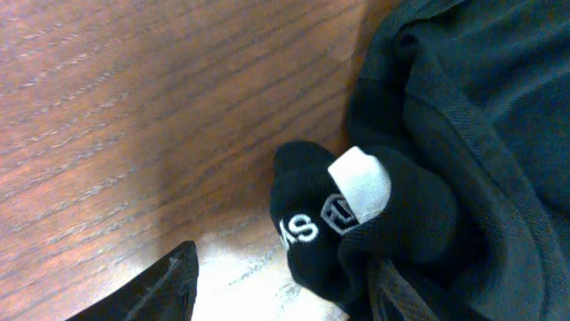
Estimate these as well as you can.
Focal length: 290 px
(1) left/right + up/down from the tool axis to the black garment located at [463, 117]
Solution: Right: 5.7 cm, up: 4.5 cm
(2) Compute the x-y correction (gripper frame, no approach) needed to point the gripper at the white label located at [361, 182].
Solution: Right: 2.4 cm, up: 2.9 cm
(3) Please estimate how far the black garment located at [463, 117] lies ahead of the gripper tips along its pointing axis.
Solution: 1.7 cm
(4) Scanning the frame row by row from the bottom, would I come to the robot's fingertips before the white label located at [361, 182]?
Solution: Yes
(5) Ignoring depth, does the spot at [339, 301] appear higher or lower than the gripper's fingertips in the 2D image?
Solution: Lower
